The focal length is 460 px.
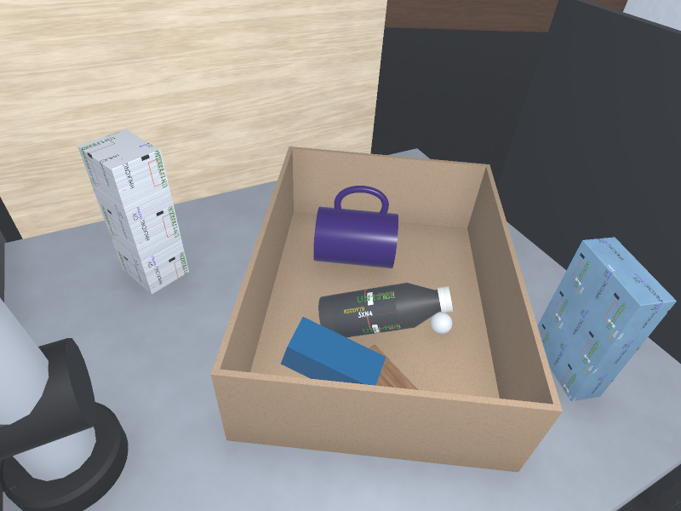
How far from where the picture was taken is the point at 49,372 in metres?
0.351

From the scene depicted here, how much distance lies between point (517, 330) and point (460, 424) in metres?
0.133

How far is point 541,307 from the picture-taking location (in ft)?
2.099

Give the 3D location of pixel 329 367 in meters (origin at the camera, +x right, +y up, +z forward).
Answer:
(-0.011, -0.111, 0.459)

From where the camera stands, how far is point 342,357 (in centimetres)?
46.9

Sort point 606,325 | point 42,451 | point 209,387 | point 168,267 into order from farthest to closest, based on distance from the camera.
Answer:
1. point 168,267
2. point 209,387
3. point 606,325
4. point 42,451

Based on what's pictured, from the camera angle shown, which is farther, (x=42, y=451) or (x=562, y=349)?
(x=562, y=349)

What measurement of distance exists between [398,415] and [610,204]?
29.37 inches

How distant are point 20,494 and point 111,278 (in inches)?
11.77

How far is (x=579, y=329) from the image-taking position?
0.507 metres

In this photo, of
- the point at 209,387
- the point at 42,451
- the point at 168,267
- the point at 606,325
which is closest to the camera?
the point at 42,451

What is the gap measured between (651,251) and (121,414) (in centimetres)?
92.5

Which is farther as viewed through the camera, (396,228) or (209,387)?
(396,228)

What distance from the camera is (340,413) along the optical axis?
42.2cm

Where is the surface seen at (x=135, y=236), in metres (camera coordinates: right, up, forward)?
(-0.246, 0.023, 0.554)

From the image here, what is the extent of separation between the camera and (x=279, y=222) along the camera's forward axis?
25.14 inches

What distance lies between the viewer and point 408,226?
754 mm

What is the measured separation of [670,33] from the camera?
74.8 cm

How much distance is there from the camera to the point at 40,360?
34.0cm

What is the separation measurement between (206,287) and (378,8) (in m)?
0.667

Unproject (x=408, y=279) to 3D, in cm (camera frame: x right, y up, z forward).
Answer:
(9.7, -3.5, 66.3)

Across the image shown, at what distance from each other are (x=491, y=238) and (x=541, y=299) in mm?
123
